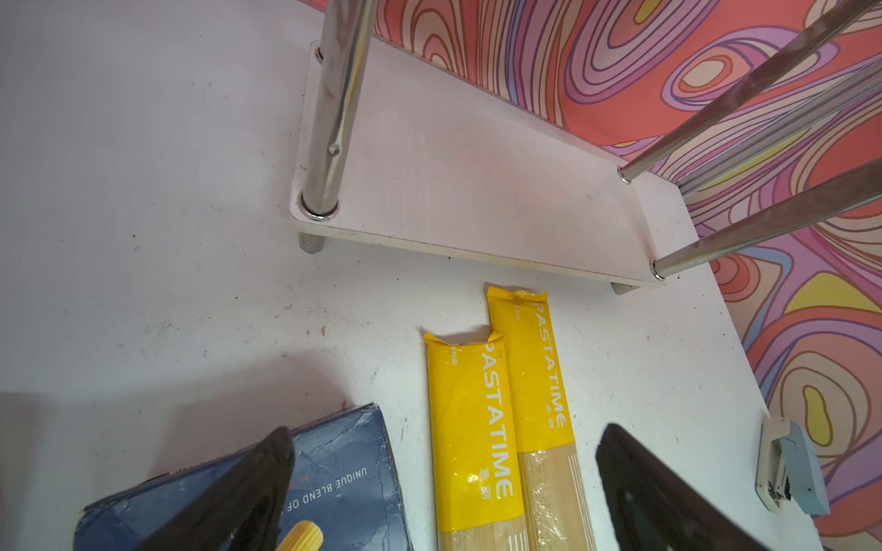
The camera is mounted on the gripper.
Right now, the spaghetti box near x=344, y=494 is 126 millimetres from the gripper tips.
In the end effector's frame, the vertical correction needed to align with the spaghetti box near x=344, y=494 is 103 millimetres down.
